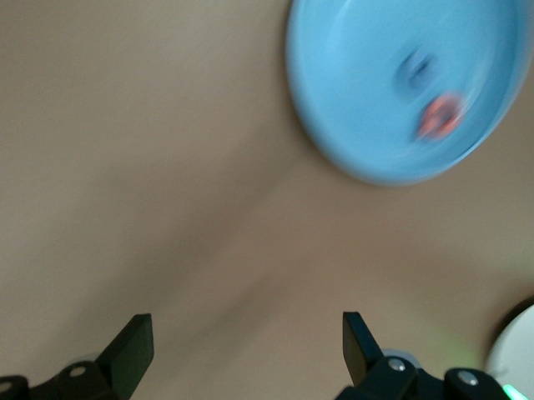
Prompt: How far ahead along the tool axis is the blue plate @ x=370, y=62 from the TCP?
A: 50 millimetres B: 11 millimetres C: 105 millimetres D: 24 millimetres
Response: C

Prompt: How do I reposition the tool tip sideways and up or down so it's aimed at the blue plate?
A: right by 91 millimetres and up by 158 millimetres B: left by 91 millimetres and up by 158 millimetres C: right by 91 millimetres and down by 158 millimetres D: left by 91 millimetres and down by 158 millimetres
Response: A

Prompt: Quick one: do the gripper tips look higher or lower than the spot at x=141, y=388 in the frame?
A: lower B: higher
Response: B

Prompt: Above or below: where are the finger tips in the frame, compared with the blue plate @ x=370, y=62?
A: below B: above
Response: A

